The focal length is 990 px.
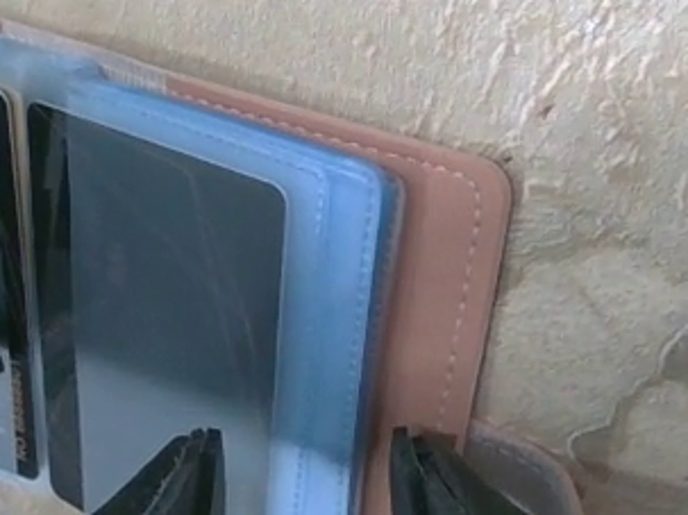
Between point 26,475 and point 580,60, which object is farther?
point 26,475

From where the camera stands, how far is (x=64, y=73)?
16.6 centimetres

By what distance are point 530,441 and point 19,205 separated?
0.099 m

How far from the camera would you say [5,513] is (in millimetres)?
239

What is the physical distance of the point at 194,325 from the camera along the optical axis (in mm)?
166

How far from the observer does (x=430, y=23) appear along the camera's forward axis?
0.134m

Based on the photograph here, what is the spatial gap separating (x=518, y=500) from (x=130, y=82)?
0.304 feet

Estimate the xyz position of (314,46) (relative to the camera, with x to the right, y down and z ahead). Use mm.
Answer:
(-4, -31, 145)

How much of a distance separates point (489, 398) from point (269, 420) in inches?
1.51

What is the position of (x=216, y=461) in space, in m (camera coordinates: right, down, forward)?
(-0.020, 0.031, 0.152)

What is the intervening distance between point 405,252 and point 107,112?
5.4cm

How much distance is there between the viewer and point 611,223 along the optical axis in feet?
0.425

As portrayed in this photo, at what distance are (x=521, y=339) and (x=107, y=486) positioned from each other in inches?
3.78

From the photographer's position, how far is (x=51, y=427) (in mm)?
199

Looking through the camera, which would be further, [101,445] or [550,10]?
[101,445]

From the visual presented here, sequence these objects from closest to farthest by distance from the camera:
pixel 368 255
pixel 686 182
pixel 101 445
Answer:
1. pixel 686 182
2. pixel 368 255
3. pixel 101 445

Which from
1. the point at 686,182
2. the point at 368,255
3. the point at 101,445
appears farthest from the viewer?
the point at 101,445

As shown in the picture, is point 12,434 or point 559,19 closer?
point 559,19

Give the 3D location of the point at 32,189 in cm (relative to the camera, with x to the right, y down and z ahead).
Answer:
(-5.6, -1.2, 17.4)

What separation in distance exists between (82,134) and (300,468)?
0.218ft

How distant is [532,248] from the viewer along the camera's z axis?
137 millimetres

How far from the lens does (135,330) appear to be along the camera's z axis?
17.4 centimetres

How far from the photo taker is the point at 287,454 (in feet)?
0.542
